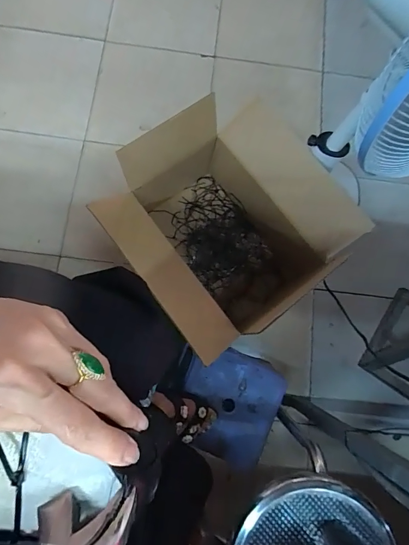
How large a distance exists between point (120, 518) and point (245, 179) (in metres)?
0.94

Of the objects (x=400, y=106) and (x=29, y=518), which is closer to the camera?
(x=29, y=518)

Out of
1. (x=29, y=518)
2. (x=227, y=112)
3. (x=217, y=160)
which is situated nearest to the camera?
(x=29, y=518)

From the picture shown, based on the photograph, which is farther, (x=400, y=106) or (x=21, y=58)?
(x=21, y=58)

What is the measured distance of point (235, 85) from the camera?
1.30 meters

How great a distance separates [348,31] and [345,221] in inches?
28.60

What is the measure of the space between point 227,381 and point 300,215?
450mm

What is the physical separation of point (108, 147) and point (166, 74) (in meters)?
0.39

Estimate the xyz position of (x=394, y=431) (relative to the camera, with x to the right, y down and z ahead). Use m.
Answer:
(0.554, 0.460, 1.107)

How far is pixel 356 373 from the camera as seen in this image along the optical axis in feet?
3.70

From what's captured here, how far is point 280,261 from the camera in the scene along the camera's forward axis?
1131mm

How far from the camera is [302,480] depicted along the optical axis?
62.4 cm

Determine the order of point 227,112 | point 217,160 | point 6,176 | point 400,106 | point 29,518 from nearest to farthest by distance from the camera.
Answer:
point 29,518
point 400,106
point 217,160
point 6,176
point 227,112

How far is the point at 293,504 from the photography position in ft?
2.01

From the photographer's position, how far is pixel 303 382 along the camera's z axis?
1.12 metres

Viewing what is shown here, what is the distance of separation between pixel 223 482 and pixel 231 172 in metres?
0.89

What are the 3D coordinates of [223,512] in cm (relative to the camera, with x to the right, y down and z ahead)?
(5.2, 64.6, 103.6)

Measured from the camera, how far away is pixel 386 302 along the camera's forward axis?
45.79 inches

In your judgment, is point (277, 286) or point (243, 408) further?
point (277, 286)

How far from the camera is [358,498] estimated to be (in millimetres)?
624

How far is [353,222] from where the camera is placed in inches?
34.55

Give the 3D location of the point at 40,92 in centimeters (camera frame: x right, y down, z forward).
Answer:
(-57.9, -63.8, 123.1)

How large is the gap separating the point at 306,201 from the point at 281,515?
662 millimetres
